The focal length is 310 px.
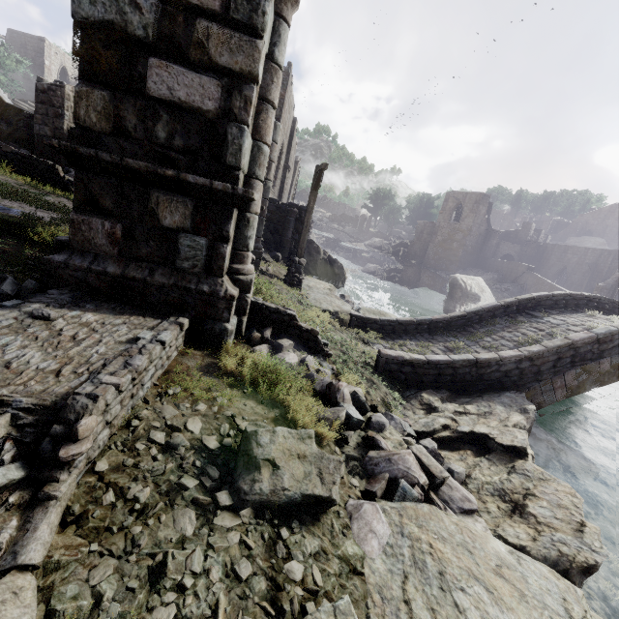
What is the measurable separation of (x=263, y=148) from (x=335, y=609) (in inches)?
248

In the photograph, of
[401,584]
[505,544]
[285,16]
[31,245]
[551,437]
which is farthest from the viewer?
[551,437]

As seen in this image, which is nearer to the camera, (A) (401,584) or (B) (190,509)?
(B) (190,509)

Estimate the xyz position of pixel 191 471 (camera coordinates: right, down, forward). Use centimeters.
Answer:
(-121, 167, 319)

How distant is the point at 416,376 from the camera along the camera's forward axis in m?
8.89

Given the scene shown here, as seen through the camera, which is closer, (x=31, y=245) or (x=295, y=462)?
(x=295, y=462)

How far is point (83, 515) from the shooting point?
97.7 inches

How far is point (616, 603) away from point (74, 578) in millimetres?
8370

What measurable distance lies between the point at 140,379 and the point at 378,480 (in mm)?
3418

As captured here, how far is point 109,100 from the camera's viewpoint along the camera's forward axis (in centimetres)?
461

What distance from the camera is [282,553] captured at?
2742 mm

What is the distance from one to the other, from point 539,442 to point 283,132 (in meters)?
20.1

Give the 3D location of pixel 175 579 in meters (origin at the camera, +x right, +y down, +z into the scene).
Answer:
(-1.00, 2.01, 2.31)

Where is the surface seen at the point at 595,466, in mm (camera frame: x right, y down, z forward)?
(7994, 4396, 8656)

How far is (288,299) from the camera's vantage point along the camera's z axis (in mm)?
10773

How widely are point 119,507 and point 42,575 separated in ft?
1.92

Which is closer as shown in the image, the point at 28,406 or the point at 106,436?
the point at 28,406

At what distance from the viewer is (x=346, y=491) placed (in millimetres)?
4000

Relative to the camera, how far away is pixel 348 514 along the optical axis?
3617mm

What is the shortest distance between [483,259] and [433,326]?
129 feet

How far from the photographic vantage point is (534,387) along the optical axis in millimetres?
9273

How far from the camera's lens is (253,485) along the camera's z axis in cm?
304

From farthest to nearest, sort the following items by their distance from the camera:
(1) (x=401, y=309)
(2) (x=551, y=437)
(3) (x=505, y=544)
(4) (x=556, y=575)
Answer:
(1) (x=401, y=309) > (2) (x=551, y=437) > (3) (x=505, y=544) > (4) (x=556, y=575)
